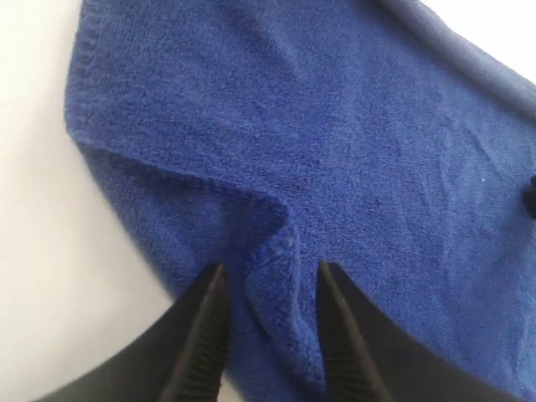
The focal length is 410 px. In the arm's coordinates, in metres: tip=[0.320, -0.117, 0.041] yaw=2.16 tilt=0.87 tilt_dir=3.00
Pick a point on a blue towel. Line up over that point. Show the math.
Blue towel: pixel (269, 137)
Going straight down, the gripper lands at: (238, 291)
Gap right in the image ≈ 0.016 m
Gap up in the image ≈ 0.058 m
Image right, in the arm's axes = (cos(yaw), sin(yaw)) = (cos(2.16), sin(2.16)) = (-0.556, 0.831)
Image up, in the arm's axes = (-sin(yaw), cos(yaw)) = (-0.831, -0.556)
Move = gap right * image right + gap up * image up = 0.016 * (-0.556, 0.831) + 0.058 * (-0.831, -0.556) = (-0.057, -0.019) m
Goal = tip + move = (0.320, -0.117) + (-0.057, -0.019) = (0.263, -0.136) m
Length of the move = sqrt((-0.057)^2 + (-0.019)^2) = 0.060 m
Already lined up (within 0.02 m)? 0.060 >= 0.02, so no
